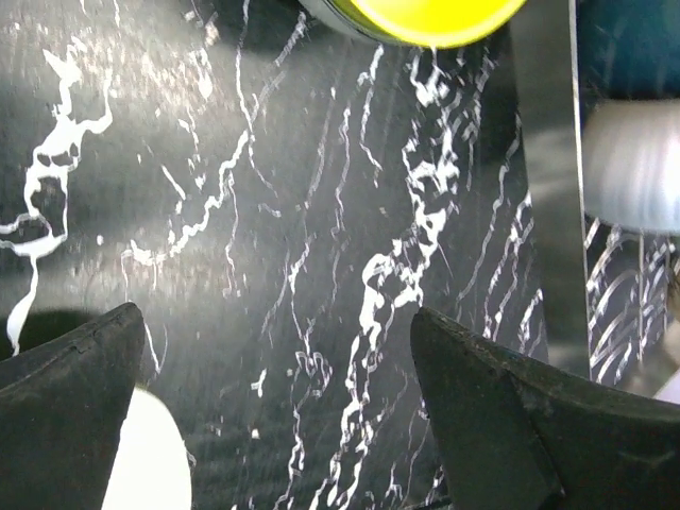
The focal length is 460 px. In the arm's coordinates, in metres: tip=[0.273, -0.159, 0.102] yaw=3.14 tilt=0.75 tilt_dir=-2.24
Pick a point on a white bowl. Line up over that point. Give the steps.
White bowl: at (149, 456)
Going straight down, the gripper lands at: (186, 248)
Gap right in the image ≈ -0.036 m
Gap up in the image ≈ -0.074 m
Image right, in the arm's axes = (cos(yaw), sin(yaw)) = (cos(3.14), sin(3.14)) = (-1.000, 0.002)
Image up, in the arm's axes = (-sin(yaw), cos(yaw)) = (-0.002, -1.000)
Move = gap right × image right + gap up × image up = -0.036 × (-1.000, 0.002) + (-0.074) × (-0.002, -1.000) = (0.036, 0.074) m
Goal = tip + move = (0.273, -0.159) + (0.036, 0.074) = (0.309, -0.085) m
Distance to move = √(0.036² + 0.074²) = 0.082 m
Lined up to begin with (within 0.02 m)? 0.082 ≥ 0.02, so no
